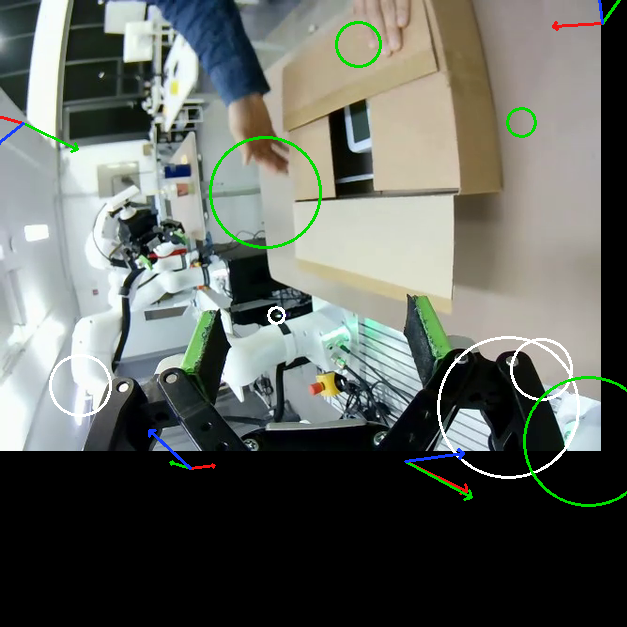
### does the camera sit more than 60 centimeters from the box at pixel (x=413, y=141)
nope

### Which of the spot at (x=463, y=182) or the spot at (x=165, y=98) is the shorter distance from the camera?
the spot at (x=463, y=182)

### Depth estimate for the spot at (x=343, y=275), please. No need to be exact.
51 centimeters

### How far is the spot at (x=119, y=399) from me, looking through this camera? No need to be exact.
9 centimeters

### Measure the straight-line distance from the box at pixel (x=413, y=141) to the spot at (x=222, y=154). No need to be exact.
341 centimeters

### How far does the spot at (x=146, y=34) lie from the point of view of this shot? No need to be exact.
375 centimeters

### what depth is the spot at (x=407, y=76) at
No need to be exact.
34 centimeters

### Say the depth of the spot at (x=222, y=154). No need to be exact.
354 centimeters

